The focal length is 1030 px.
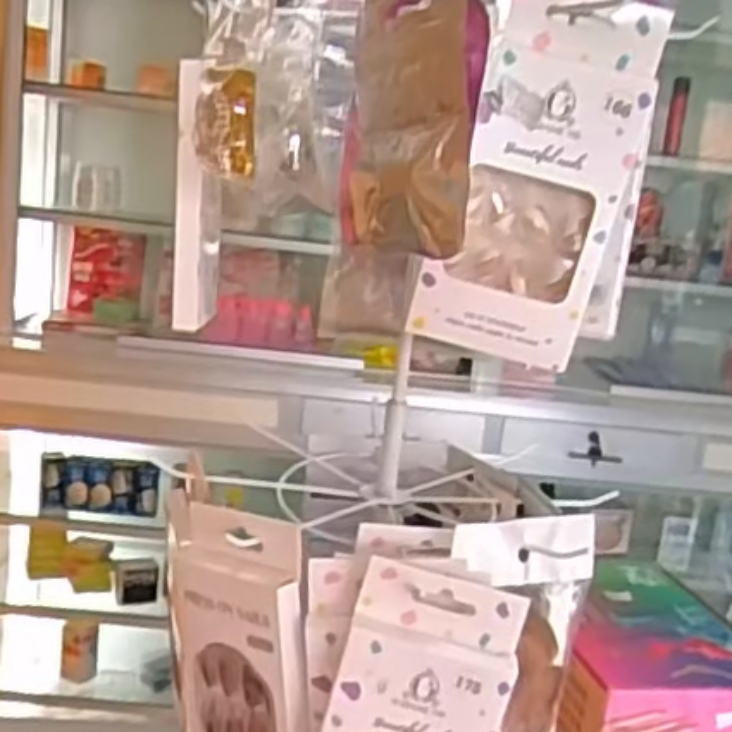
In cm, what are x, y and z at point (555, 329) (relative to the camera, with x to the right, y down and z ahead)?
(7.7, -1.5, 42.3)

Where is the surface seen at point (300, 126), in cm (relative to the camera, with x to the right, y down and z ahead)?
(-2.6, -9.3, 40.7)

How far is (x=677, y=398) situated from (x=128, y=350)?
104.6 centimetres

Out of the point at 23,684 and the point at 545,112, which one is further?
the point at 23,684

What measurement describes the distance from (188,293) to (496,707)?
0.222 m

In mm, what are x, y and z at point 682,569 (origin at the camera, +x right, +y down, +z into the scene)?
(635, 408, 2054)

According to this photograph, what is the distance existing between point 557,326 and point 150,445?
167.0cm

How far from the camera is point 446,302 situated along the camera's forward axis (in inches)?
16.74

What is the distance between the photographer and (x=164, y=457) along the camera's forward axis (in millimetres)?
2027

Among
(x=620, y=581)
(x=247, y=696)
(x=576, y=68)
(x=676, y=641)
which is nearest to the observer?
(x=576, y=68)

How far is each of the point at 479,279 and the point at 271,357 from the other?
146.8cm

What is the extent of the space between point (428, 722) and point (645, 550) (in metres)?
2.356

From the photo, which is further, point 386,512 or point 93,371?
point 93,371

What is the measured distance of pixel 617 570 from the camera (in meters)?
0.807

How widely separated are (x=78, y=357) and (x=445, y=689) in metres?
1.668

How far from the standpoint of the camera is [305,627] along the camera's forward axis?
422 mm

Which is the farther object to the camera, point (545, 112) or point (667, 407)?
point (667, 407)

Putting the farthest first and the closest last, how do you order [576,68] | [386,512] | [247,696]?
[386,512]
[247,696]
[576,68]

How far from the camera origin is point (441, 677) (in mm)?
404

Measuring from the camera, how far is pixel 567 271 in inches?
16.44

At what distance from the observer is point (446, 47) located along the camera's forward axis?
35.4cm

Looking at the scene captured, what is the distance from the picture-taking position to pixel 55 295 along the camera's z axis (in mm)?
2177

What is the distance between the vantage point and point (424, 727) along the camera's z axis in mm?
408
